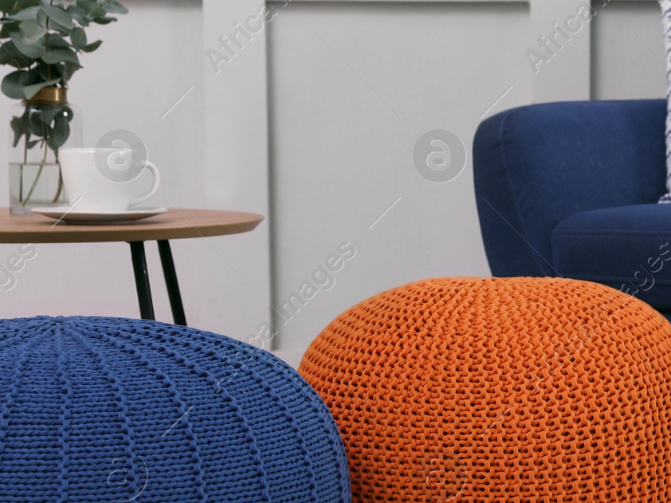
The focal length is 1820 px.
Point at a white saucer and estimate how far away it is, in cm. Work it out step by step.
Position in the image: (97, 216)
Opposite edges: (35, 212), (167, 209)
Size in pixels = sqrt((167 - 35)^2 + (212 - 209)^2) = 132 px
True size ≈ 17.6 cm
Depth = focal length * true size / size in pixels = 1820 * 17.6 / 132 = 242.7 cm
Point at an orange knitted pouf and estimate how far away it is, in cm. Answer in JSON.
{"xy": [513, 449], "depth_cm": 198.8}
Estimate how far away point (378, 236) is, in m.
3.306
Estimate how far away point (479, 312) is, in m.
2.053
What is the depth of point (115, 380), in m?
1.809
